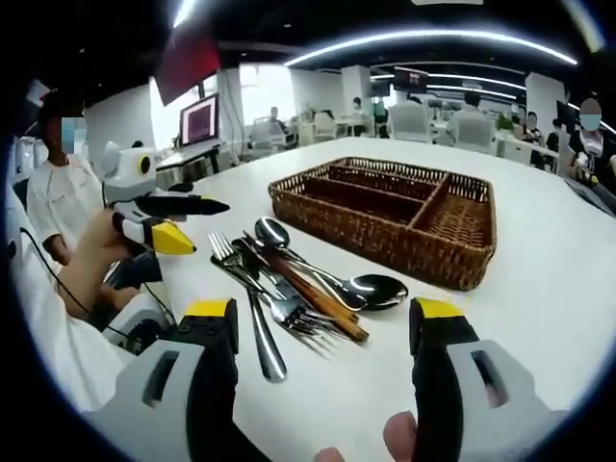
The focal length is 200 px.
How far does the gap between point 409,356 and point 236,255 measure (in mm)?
243

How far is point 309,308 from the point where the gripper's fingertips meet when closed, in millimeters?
65

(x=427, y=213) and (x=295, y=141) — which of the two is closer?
(x=427, y=213)

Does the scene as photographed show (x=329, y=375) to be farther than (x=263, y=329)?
No

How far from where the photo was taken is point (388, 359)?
124 mm

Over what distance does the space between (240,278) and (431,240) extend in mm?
217

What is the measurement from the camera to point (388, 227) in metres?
0.205

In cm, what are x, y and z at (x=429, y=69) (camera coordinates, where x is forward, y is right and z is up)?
(347.2, 273.0, 361.7)

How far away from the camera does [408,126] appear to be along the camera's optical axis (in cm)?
196.5

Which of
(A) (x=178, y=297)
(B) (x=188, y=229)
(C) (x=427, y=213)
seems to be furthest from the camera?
(B) (x=188, y=229)

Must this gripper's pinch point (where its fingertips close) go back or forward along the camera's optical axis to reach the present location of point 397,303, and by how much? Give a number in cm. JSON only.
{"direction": "forward", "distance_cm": 2.9}

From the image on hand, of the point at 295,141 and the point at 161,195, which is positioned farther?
the point at 295,141

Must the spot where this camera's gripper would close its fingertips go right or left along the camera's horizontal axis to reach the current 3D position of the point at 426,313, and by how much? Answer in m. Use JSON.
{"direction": "right", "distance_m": 0.041}

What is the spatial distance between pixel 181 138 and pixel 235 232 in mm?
913

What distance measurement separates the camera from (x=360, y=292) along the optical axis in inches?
6.99

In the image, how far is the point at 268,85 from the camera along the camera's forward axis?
3.926 m

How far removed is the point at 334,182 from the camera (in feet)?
1.150

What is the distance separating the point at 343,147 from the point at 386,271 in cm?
85.2

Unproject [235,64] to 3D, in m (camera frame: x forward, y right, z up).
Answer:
(3.253, -1.822, 3.314)

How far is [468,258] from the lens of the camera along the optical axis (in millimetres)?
151

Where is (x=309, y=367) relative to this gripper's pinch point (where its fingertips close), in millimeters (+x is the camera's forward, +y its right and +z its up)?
(0, -19, -63)

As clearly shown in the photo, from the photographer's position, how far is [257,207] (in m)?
0.417

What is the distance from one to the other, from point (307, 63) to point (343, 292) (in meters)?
5.767

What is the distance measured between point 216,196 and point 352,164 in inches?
15.06

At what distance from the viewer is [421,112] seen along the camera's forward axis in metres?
1.779

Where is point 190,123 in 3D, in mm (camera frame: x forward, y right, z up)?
(812, -660, 477)

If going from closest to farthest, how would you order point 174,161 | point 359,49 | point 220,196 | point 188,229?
point 188,229, point 220,196, point 174,161, point 359,49
